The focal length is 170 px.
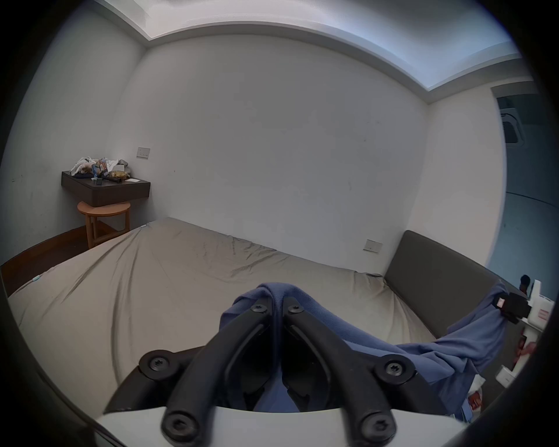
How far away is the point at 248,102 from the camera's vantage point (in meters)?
1.009

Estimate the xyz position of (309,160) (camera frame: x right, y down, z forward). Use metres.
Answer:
(0.208, -0.457, 1.110)

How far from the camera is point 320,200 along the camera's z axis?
46.26 inches

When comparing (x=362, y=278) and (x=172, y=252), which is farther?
(x=362, y=278)

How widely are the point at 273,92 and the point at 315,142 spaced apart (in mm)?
509

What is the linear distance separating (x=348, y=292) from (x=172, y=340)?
0.956 m

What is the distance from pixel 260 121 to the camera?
104.7 cm

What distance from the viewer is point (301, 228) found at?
1.222m

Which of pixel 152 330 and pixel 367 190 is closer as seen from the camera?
pixel 152 330

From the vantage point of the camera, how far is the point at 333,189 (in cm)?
115.4

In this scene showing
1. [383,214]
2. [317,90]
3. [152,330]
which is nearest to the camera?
[152,330]

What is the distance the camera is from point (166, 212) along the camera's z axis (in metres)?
1.207

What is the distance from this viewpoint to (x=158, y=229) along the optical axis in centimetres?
95.1

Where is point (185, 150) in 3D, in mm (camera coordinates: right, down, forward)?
(-742, -585, 1090)

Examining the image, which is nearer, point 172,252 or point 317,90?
point 172,252

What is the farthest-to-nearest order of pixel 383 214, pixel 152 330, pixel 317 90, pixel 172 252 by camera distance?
pixel 383 214 > pixel 317 90 > pixel 172 252 > pixel 152 330

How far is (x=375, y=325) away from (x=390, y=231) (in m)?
0.860

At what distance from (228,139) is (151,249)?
0.895m

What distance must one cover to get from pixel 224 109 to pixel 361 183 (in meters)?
1.186

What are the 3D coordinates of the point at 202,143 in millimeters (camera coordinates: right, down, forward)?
(-588, -614, 1082)

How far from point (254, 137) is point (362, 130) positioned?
0.821 meters

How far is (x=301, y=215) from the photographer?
1200mm

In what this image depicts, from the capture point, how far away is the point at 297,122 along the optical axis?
104.6 centimetres
